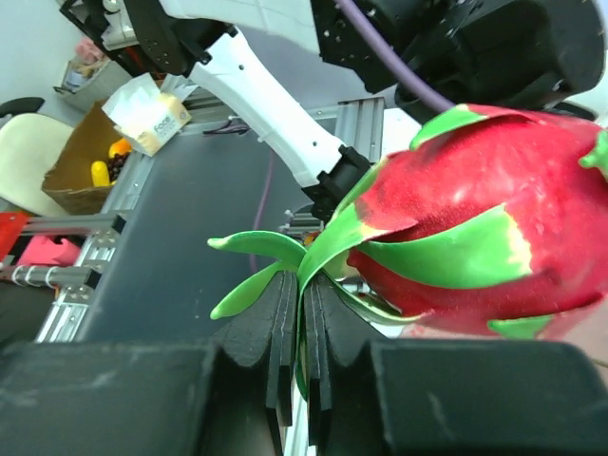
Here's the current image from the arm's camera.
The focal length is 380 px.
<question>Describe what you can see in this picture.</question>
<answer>Black gripper jaws hold a red and green dragon fruit by its leafy end, with a white and black robot arm, a dark work surface with metal rails, and a cardboard box of items behind.</answer>
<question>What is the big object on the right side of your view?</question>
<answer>It is a red dragon fruit with green leafy scales, possibly an artificial one.</answer>
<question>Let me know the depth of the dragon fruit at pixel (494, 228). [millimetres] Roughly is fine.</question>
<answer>Around 116 mm</answer>
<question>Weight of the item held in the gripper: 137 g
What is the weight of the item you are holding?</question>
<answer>137 g</answer>
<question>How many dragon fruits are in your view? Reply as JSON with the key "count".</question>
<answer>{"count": 1}</answer>
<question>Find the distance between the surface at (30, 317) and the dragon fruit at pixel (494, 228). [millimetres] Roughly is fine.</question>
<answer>Around 845 mm</answer>
